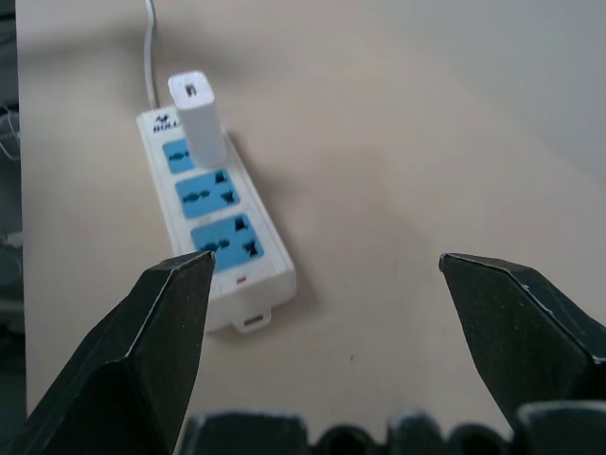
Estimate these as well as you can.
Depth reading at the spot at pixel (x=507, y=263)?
about 8.1cm

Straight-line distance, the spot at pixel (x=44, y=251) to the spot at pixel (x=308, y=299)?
about 16.9cm

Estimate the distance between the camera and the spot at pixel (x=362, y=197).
about 26.9cm

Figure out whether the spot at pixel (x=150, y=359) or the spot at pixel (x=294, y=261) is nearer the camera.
the spot at pixel (x=150, y=359)

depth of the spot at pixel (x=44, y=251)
about 23.4cm

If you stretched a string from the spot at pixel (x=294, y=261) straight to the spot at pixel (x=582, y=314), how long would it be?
about 17.9cm

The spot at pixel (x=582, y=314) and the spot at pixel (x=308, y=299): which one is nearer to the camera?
the spot at pixel (x=582, y=314)

